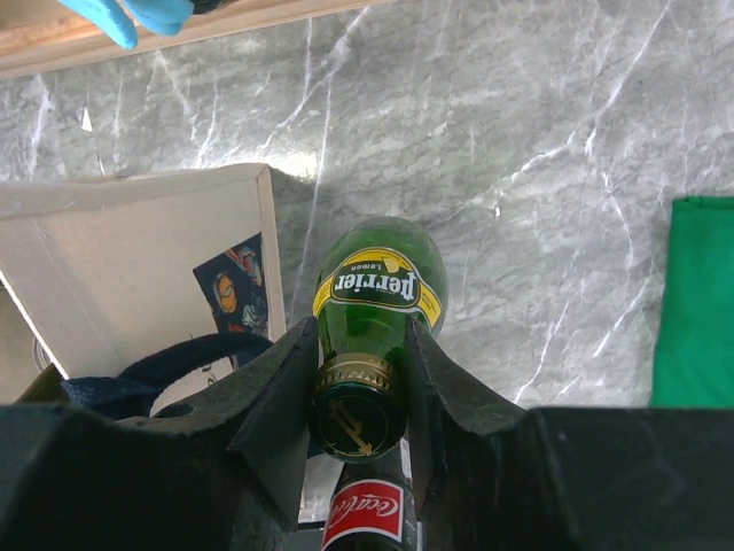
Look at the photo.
[request] I wonder if the gold cap located at (357,428) is further away from the camera than the table located at (549,139).
A. Yes
B. No
[reply] B
[request] Could you figure out which of the green bottle located at (374,288) and point (638,92) is farther away?
A. the green bottle located at (374,288)
B. point (638,92)
[reply] B
[request] Point (666,82) is less than 73 centimetres from camera, true?
A. No
B. Yes
[reply] B
[request] Can you tell me which is farther away, point (262,277) or the canvas bag located at (139,264)?
A. the canvas bag located at (139,264)
B. point (262,277)
[reply] B
[request] Can you tell how far point (586,67) is from the camera?
A. 35.4 centimetres
B. 73.3 centimetres
C. 50.9 centimetres
[reply] A
